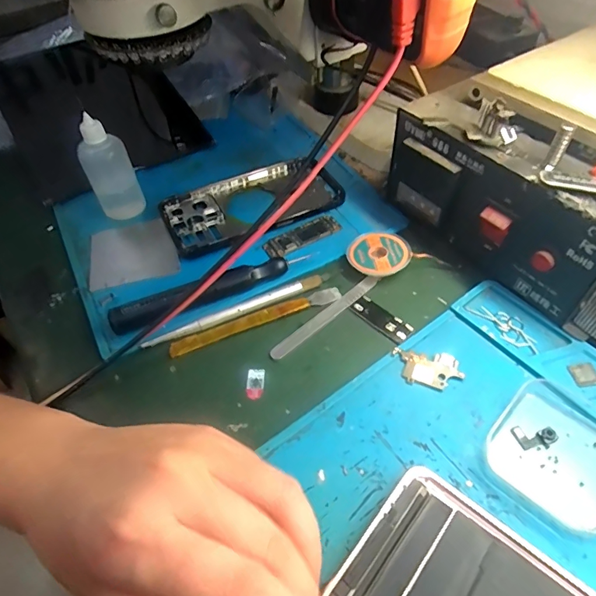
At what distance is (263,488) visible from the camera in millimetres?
171

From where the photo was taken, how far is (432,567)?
0.196 meters

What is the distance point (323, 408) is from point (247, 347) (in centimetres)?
6.5

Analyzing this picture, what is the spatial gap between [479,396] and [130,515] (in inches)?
7.55

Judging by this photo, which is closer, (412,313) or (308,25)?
(412,313)

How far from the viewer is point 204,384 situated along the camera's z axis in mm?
267

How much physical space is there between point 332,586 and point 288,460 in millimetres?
61

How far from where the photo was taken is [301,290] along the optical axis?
0.305 metres

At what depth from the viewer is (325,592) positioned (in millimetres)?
188

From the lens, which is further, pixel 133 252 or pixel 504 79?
pixel 133 252

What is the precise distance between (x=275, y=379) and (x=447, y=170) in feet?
0.573

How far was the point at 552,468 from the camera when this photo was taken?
0.221 meters

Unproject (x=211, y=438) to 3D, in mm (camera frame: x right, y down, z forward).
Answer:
(-38, 63, 192)

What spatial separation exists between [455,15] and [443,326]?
17.3 cm

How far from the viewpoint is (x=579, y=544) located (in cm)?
20.0

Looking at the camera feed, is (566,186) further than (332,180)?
No

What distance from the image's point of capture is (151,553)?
5.59 inches

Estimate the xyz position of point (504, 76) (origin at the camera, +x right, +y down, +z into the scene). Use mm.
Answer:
(131, -140, 273)

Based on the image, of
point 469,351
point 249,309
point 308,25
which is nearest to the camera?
point 469,351

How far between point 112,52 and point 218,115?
0.619 feet

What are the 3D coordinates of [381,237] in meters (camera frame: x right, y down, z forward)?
(0.063, -0.046, 0.326)

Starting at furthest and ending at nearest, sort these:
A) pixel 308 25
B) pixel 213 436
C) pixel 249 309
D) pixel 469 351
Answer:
pixel 308 25 → pixel 249 309 → pixel 469 351 → pixel 213 436

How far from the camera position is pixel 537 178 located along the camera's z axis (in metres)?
0.236
